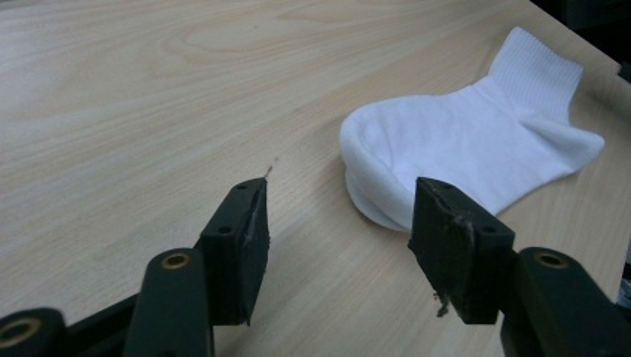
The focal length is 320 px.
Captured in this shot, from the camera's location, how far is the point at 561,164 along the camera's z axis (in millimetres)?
216

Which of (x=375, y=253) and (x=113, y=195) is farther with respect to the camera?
(x=375, y=253)

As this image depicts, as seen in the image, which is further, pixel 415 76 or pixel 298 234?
pixel 415 76

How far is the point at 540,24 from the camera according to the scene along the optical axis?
37.6 cm

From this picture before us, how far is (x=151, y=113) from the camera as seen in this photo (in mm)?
150

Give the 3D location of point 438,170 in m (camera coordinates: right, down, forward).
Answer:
(0.068, -0.005, 0.179)

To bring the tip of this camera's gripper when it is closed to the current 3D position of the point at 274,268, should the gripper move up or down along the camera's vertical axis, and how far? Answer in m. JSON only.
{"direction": "down", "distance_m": 0.029}

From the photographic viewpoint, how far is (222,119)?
0.529ft

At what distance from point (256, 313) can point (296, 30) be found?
182 millimetres

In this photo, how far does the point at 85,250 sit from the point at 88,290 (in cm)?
1.4

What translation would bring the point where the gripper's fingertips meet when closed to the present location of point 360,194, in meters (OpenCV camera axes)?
(0.012, 0.000, 0.038)

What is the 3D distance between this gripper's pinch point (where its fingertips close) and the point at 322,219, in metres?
0.037

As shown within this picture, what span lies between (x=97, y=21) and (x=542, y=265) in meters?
0.218

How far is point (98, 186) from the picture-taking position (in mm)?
126

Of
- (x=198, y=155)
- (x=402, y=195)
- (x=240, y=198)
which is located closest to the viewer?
(x=240, y=198)

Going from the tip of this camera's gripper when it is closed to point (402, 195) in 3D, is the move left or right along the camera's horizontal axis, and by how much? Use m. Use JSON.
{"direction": "right", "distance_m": 0.023}

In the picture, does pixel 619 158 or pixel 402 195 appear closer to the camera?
pixel 402 195

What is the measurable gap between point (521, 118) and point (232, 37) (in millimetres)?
204

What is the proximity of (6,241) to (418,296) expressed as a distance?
0.156 m

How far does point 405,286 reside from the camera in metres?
0.143

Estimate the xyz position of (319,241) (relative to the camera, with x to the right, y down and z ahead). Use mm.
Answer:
(2, 28, 142)

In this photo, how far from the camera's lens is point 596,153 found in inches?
8.12

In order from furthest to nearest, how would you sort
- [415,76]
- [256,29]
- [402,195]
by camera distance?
[415,76], [256,29], [402,195]

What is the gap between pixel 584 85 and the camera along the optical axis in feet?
1.054

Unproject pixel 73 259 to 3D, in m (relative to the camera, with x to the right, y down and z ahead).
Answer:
(-0.083, 0.028, 0.110)

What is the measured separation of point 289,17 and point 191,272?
0.210 m

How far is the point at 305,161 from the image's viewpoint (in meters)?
0.163
